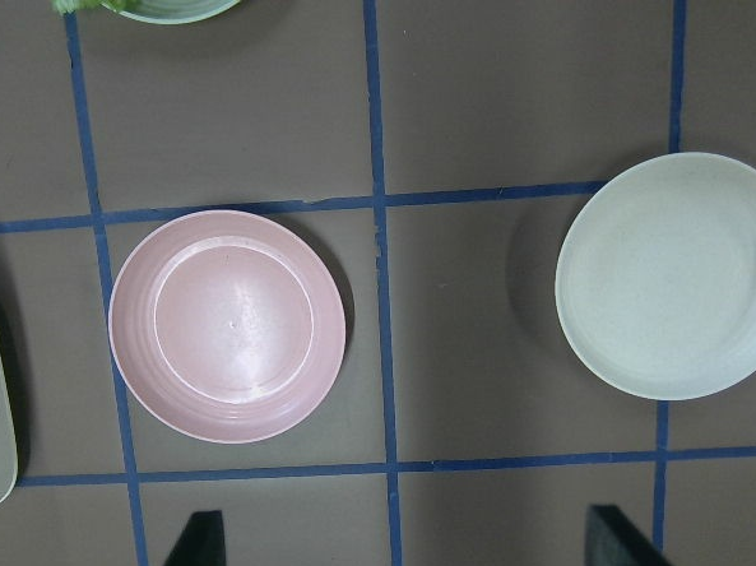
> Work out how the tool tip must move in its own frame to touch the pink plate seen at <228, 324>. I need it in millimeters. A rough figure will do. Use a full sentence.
In the end effector's own frame, reaching the pink plate seen at <228, 324> takes a move of 127 millimetres left, 2 millimetres up and 364 millimetres forward.
